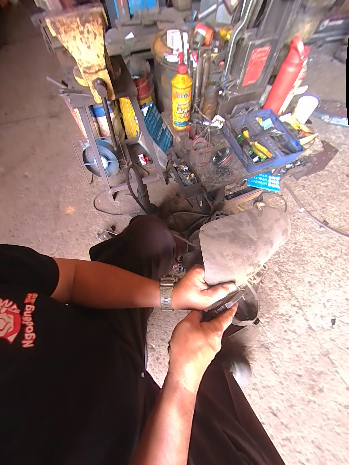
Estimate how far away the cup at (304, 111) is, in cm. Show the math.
Edge pixels: (315, 96), (298, 121)
Actual size: about 14.4 cm
Size in pixels = sqrt((315 - 298)^2 + (121 - 96)^2) = 30 px
Focal length: about 160 px
Depth = focal length * actual size / size in pixels = 160 * 14.4 / 30 = 76.8 cm
